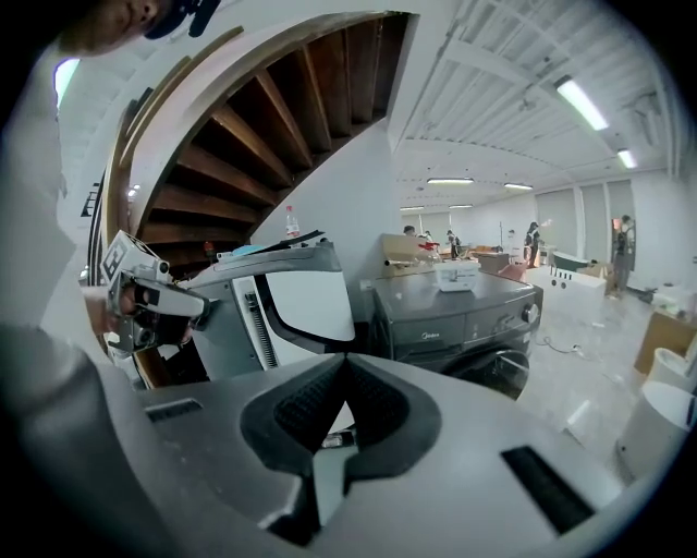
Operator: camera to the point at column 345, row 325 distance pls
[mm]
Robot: 629
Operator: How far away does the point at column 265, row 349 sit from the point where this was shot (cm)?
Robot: 49.7
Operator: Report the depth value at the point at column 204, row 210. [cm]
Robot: 89.1
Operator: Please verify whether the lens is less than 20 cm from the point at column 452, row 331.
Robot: no
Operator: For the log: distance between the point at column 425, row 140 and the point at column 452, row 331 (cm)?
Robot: 298.0
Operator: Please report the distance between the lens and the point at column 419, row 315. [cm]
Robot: 41.6
